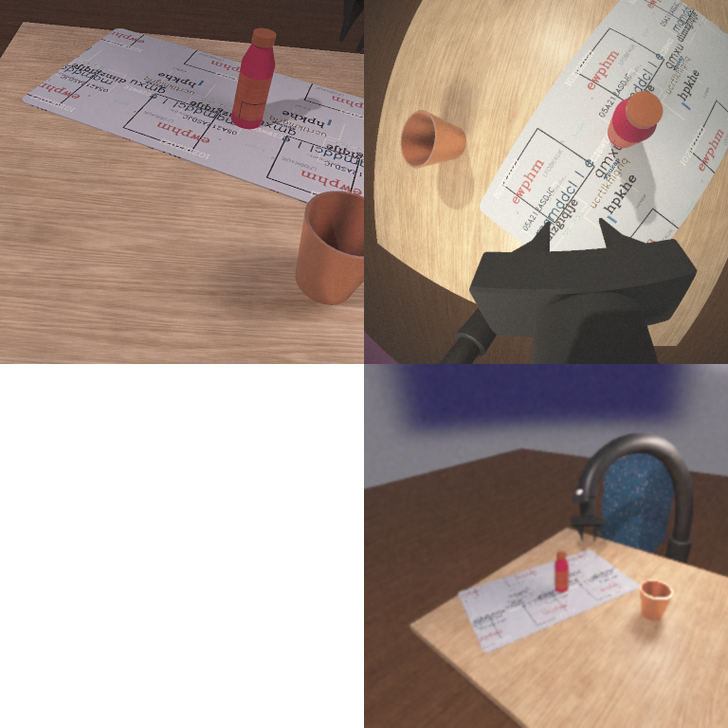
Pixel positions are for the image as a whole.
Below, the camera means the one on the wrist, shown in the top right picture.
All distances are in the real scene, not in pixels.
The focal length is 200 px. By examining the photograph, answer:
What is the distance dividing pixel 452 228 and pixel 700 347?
1.97 metres

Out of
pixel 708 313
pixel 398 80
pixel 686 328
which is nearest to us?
pixel 686 328

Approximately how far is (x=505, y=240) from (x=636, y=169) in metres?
0.24

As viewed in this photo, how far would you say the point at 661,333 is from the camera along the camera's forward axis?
0.29m

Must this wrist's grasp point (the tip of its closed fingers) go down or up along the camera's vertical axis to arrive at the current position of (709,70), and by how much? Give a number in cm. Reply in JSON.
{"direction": "up", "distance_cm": 21.7}

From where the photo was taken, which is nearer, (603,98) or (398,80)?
(603,98)

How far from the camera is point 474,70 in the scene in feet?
1.06

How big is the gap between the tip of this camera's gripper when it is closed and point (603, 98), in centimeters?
20.6

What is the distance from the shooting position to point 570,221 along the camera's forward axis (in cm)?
30.5

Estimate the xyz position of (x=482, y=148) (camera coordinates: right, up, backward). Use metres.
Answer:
(-0.107, 0.057, -0.331)

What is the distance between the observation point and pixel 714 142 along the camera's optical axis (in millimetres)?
239

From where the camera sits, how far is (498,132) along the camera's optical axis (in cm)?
32.2

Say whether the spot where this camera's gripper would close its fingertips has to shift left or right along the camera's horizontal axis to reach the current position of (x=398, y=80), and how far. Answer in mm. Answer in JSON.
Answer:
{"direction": "left", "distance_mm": 395}

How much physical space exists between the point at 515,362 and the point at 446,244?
1753 mm

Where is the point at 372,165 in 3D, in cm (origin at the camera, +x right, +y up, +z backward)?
(-167.8, 15.7, -146.4)

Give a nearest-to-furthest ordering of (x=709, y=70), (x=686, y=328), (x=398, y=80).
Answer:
(x=709, y=70) → (x=686, y=328) → (x=398, y=80)

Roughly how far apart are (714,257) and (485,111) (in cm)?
47.5

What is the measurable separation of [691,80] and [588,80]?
17.0 cm

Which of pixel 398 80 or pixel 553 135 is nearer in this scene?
pixel 553 135

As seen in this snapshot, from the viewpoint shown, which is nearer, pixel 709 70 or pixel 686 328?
pixel 709 70

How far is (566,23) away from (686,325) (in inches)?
24.44

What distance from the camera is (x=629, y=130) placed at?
6.70 inches

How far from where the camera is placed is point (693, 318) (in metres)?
0.27

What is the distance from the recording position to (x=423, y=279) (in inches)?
55.88

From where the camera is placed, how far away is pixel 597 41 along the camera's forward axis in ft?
0.88

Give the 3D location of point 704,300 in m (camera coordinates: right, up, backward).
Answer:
(0.303, -0.232, -0.261)

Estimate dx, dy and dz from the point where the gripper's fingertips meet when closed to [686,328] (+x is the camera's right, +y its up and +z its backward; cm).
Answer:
(26.2, -27.4, -11.9)
